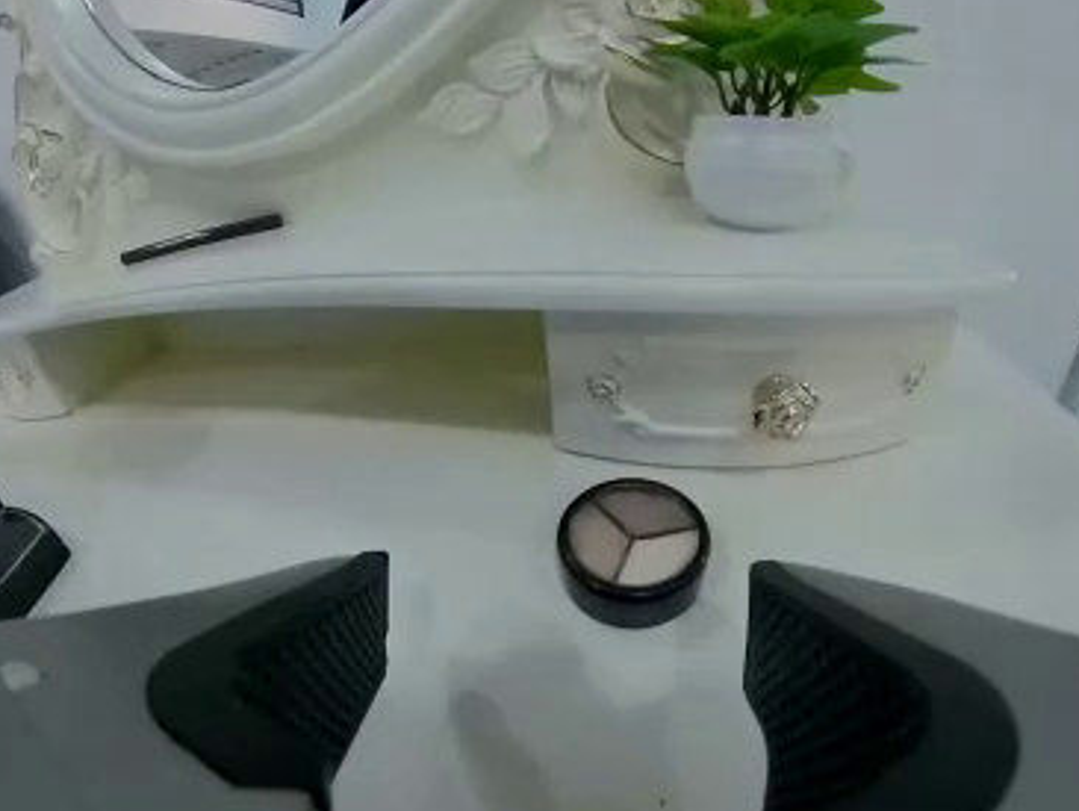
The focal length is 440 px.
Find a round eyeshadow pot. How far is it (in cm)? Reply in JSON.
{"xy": [632, 541], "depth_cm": 13.4}
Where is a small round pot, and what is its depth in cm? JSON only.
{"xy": [759, 172], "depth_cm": 15.2}
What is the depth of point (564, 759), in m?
0.09
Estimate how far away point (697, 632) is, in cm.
12.0
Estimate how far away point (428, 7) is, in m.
0.19
